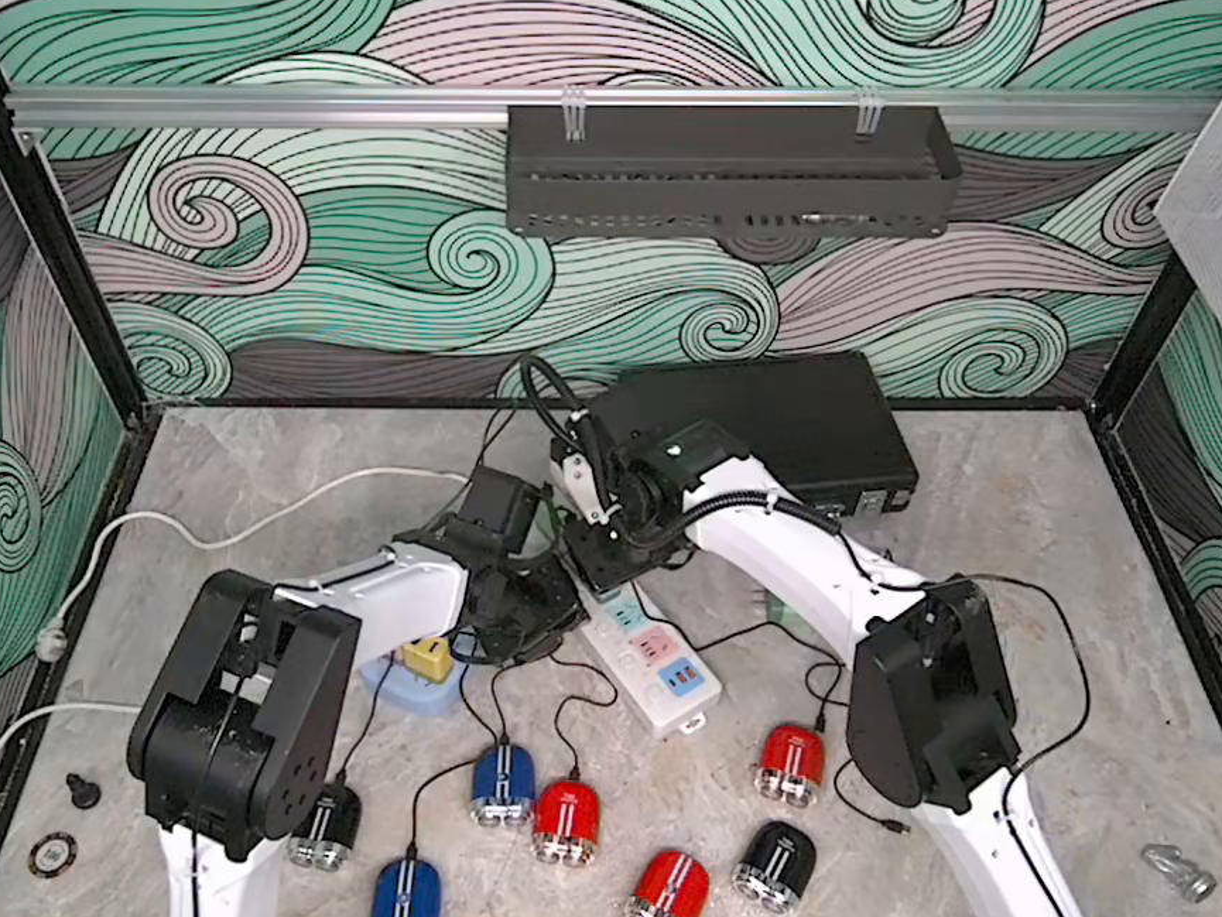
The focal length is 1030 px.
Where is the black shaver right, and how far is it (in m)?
(779, 862), 0.852 m
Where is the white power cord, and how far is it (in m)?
(48, 643), 1.060 m
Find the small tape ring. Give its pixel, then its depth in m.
(52, 855), 0.886 m
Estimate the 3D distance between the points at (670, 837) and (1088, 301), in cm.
77.8
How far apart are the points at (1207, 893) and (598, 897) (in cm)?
50.4
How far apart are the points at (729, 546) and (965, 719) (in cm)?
18.8
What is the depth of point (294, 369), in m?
1.23
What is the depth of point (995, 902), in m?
0.64
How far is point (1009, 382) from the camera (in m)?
1.26
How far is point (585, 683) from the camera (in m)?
1.00
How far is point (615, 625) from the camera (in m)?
1.00
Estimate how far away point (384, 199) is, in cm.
107.8
